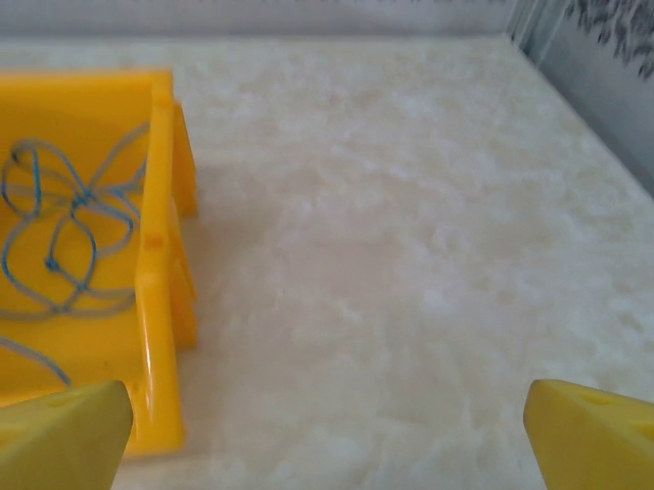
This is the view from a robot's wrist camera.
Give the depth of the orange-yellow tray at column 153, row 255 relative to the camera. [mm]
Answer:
137
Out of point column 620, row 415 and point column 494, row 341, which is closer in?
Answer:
point column 620, row 415
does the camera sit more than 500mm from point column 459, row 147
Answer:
no
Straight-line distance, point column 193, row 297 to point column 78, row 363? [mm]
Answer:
60
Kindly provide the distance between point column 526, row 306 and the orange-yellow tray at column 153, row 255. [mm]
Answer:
195
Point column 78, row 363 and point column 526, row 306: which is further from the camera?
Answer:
point column 526, row 306
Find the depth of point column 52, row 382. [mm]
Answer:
182
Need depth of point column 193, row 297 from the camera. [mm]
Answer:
211
